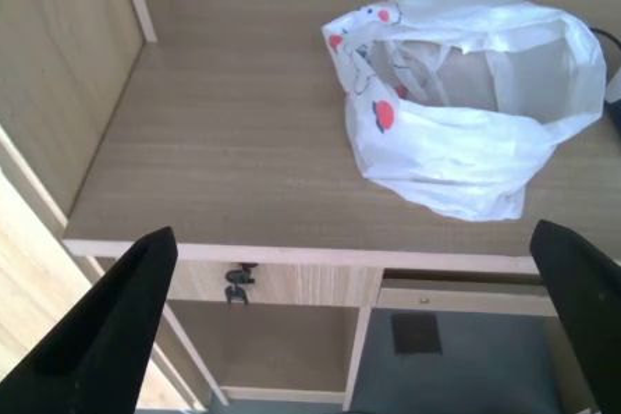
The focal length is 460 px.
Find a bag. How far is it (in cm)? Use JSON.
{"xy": [471, 77], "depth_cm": 55.6}
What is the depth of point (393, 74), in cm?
54.2
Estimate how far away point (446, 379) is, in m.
1.070
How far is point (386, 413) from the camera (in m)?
1.028
